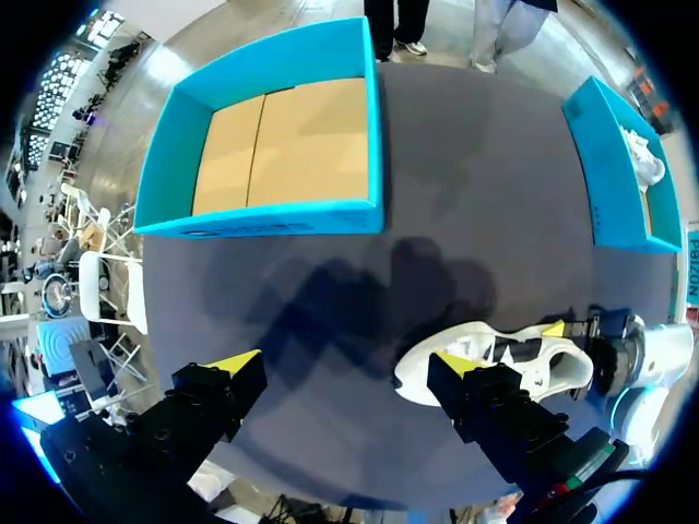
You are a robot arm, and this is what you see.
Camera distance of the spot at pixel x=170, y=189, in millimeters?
310 millimeters
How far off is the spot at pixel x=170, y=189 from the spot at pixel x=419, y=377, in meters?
0.496 meters
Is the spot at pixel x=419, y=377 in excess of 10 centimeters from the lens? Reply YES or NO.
YES
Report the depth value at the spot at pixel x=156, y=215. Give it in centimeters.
28.7 centimeters
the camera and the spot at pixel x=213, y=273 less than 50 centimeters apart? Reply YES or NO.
YES
